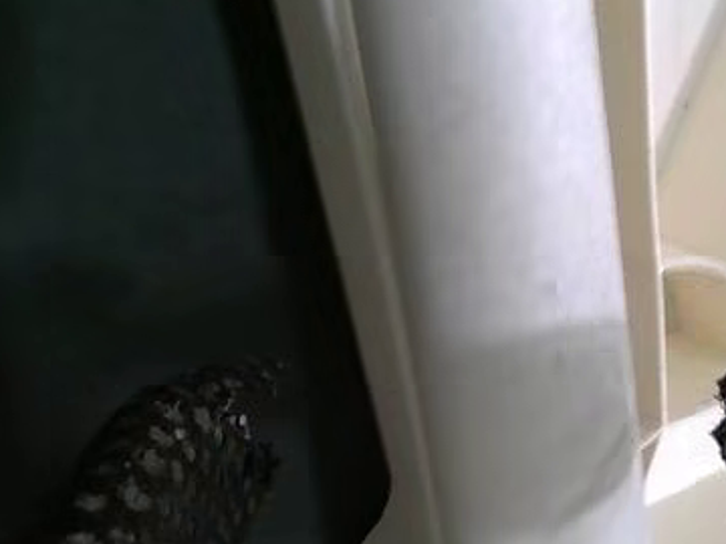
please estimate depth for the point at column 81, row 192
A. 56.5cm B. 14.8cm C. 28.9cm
B.

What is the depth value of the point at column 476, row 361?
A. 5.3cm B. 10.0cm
B.

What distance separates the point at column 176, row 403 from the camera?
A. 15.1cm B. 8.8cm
B.

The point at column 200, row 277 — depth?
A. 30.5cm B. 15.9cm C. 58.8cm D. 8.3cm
B.

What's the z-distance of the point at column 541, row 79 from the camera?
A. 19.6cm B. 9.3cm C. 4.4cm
B.

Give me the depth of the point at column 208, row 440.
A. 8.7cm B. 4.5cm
A.

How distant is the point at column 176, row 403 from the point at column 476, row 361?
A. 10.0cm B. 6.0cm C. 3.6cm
C.

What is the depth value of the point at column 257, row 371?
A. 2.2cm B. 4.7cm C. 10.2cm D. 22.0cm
C.

